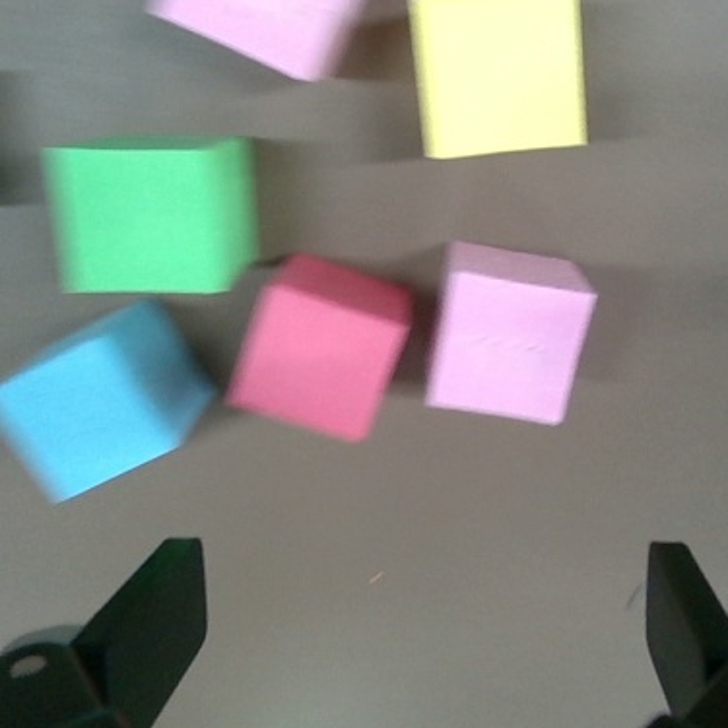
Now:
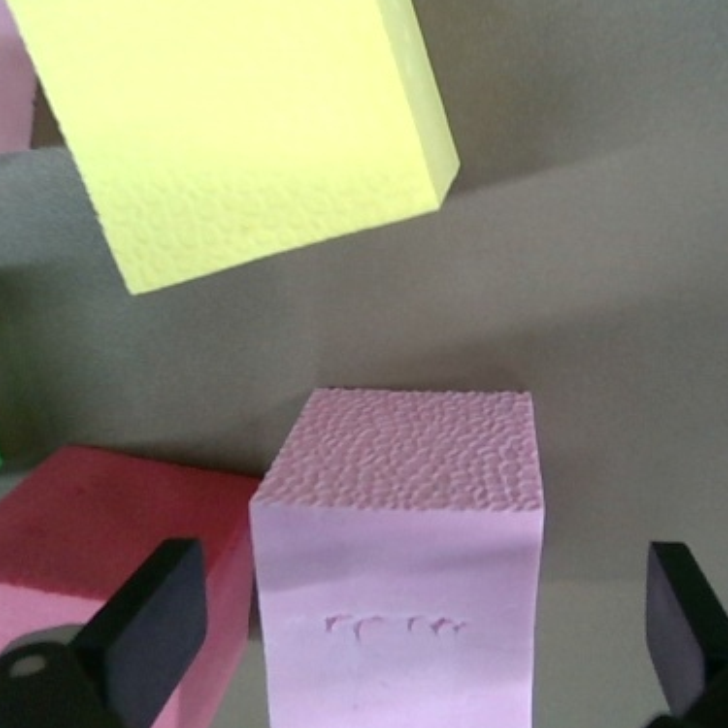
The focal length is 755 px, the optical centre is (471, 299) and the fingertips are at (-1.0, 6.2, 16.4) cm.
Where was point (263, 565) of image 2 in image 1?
[454, 305]
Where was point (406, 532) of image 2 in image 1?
[527, 297]
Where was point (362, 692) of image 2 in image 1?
[485, 380]
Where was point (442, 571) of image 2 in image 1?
[539, 320]
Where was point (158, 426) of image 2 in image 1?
[350, 249]
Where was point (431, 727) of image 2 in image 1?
[514, 405]
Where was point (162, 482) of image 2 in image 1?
[359, 278]
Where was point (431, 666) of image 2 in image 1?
[522, 371]
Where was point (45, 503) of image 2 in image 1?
[311, 273]
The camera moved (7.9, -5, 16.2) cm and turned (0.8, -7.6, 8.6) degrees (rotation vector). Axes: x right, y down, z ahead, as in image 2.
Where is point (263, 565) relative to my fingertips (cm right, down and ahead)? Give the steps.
Same point in image 1: (454, 305)
Lens distortion: small
With the camera's turn undone = (454, 305) rotated by (-0.8, 7.6, -8.6) degrees = (556, 311)
Parallax in x = 556 − 263 = 293 px
Pixels from centre = 556 − 471 = 85 px
Depth = (focal length × move right − pixels from centre × move ahead) / parallax = (755 × 7.9 − 85 × 16.2) / 293 = (5964.5 − 1377) / 293 = 4587.5 / 293 = 15.7 cm
Right of the camera = (x − centre x) × depth / focal length = (263 − 471) × 15.7 / 755 = -4.3 cm
Down from the camera = (y − centre y) × depth / focal length = (565 − 299) × 15.7 / 755 = 5.5 cm
Offset = (right, down, depth) − fingertips = (-4.3, 5.5, 15.7) − (-1.0, 6.2, 16.4) = (-3.3, -0.7, -0.7) cm
Between the fingers? maybe
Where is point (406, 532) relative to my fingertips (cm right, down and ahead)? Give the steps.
Same point in image 1: (527, 297)
Lens distortion: small
With the camera's turn undone = (527, 297) rotated by (-0.8, 7.6, -8.6) degrees = (629, 291)
Parallax in y = 291 − 532 = -241 px
Pixels from centre = 291 − 299 = -8 px
Depth = (focal length × move down − pixels from centre × move ahead) / parallax = (755 × (-5) − (-8) × 16.2) / (-241) = (-3775 − (-129.6)) / (-241) = -3645.4 / (-241) = 15.1 cm
Right of the camera = (x − centre x) × depth / focal length = (406 − 471) × 15.1 / 755 = -1.3 cm
Down from the camera = (y − centre y) × depth / focal length = (532 − 299) × 15.1 / 755 = 4.7 cm
Offset = (right, down, depth) − fingertips = (-1.3, 4.7, 15.1) − (-1.0, 6.2, 16.4) = (-0.3, -1.5, -1.3) cm
Between the fingers? maybe
